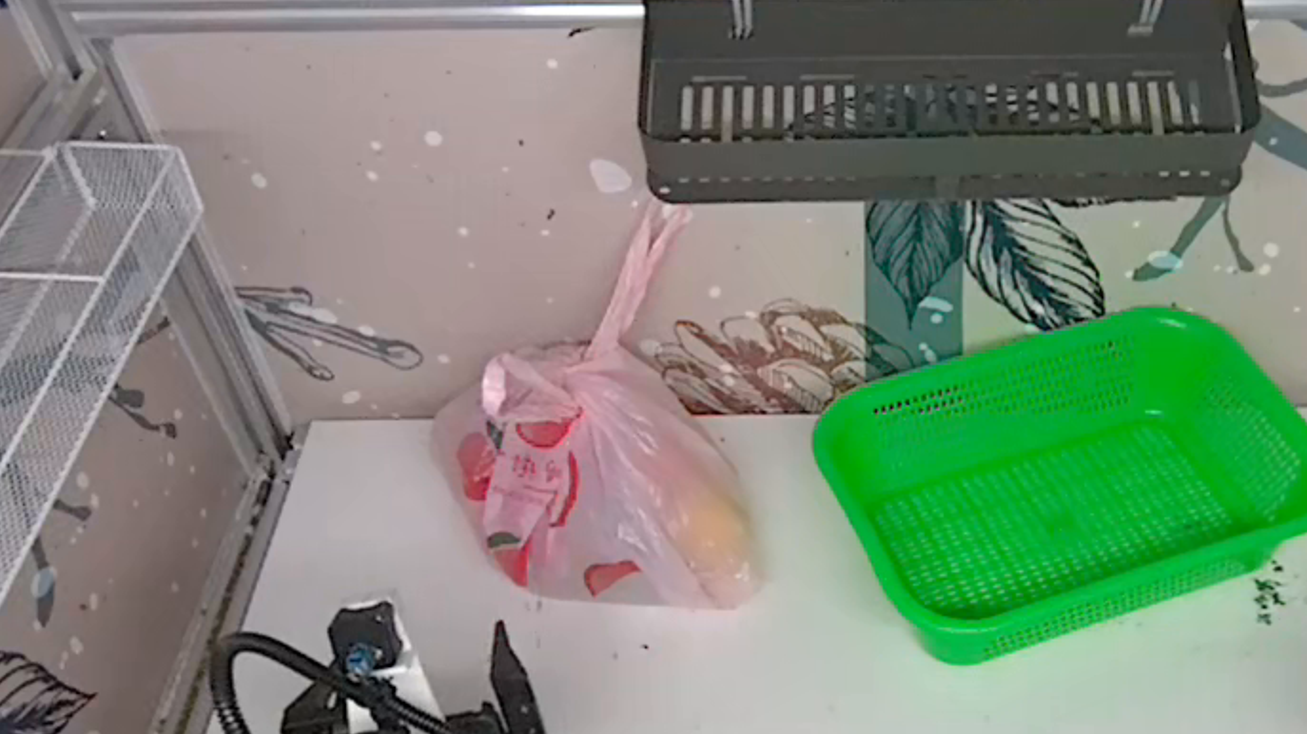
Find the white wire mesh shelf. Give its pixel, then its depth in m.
(82, 234), 0.947 m
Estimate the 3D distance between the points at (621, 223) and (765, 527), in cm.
27.6
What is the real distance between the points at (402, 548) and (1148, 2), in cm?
73.4
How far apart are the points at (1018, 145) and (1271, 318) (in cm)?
29.2
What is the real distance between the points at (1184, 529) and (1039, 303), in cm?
23.7
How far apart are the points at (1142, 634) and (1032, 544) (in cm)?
12.0
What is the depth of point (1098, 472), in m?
1.217
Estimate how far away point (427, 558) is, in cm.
116.7
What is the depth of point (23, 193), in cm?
89.0
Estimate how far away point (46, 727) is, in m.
0.971
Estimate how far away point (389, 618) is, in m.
0.758
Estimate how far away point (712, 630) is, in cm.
108.5
